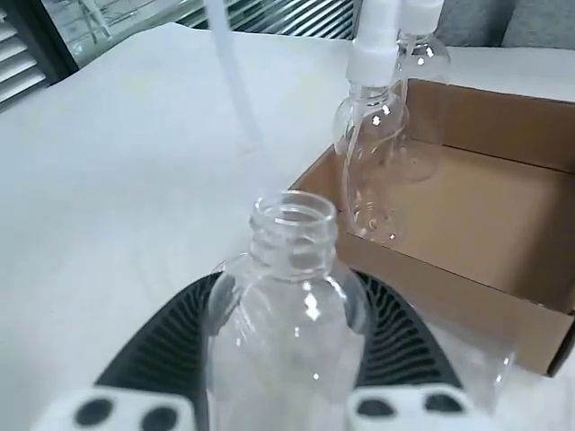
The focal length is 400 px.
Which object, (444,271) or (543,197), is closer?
(444,271)

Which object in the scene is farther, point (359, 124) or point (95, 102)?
point (95, 102)

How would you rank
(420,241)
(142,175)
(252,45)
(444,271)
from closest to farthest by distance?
1. (444,271)
2. (420,241)
3. (142,175)
4. (252,45)

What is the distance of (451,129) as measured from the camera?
30.4cm

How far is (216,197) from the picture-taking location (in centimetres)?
33.8

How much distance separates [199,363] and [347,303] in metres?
0.04

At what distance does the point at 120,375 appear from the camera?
0.266 ft

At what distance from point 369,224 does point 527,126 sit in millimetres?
121

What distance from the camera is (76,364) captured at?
9.76 inches

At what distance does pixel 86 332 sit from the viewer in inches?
10.39

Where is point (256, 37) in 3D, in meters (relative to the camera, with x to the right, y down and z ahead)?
(-0.055, -0.253, 0.575)

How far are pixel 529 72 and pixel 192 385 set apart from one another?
0.41 meters

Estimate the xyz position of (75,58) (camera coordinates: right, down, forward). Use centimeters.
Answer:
(-35.0, -25.1, 64.9)

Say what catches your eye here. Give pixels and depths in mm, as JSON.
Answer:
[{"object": "cardboard box", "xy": [467, 211], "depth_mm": 272}]

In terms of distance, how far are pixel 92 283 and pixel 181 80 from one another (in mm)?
312

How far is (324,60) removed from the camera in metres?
0.48

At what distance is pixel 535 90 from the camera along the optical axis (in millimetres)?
355

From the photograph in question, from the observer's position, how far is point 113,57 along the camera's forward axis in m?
0.62
